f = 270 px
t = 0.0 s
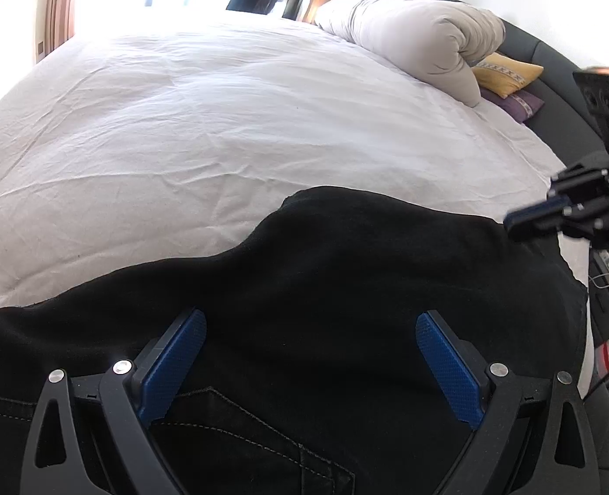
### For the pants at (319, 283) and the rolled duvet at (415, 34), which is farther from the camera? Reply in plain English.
Farther: the rolled duvet

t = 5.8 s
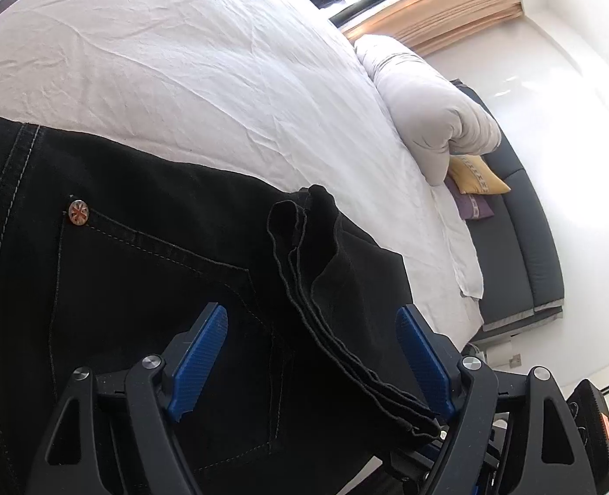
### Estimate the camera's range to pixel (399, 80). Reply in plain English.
Roughly 1115 millimeters.

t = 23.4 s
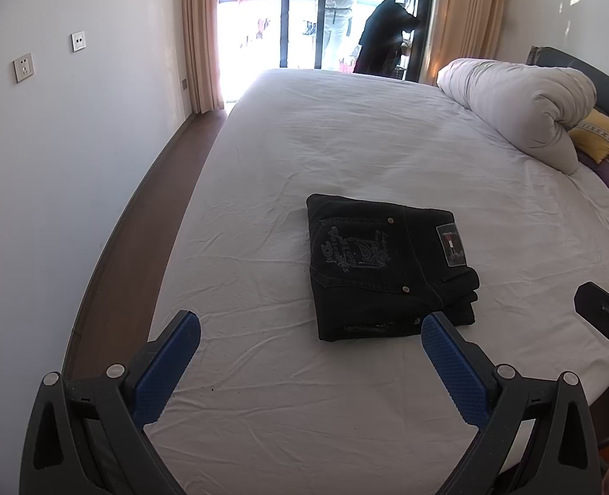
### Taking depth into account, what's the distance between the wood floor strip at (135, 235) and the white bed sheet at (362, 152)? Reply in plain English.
I'd say 1517 millimeters.

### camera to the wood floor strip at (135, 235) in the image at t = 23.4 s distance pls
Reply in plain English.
I'd say 1496 millimeters.

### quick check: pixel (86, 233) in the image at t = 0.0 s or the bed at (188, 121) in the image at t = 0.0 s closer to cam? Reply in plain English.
Pretty sure it's pixel (86, 233) in the image at t = 0.0 s.

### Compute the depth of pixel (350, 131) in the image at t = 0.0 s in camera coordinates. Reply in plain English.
That's 283 millimeters.

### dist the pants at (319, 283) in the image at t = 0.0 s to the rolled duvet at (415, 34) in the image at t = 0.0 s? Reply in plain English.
About 1162 millimeters, straight-line.

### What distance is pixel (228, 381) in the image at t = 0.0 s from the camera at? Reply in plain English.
Roughly 102 millimeters from the viewpoint.

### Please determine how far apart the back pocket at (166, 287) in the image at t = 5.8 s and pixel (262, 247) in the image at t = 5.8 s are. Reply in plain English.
~80 millimeters

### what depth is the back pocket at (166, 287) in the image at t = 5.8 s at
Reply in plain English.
Somewhere near 128 millimeters.

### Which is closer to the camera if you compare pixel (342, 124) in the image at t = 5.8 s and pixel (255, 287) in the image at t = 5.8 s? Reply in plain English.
The nearer one is pixel (255, 287) in the image at t = 5.8 s.

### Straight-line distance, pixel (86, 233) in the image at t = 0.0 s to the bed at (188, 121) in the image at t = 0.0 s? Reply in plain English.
My estimate is 138 millimeters.

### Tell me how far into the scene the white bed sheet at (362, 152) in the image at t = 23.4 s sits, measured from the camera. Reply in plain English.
The depth is 672 millimeters.

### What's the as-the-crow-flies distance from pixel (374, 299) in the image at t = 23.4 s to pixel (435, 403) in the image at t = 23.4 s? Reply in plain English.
161 millimeters or so.

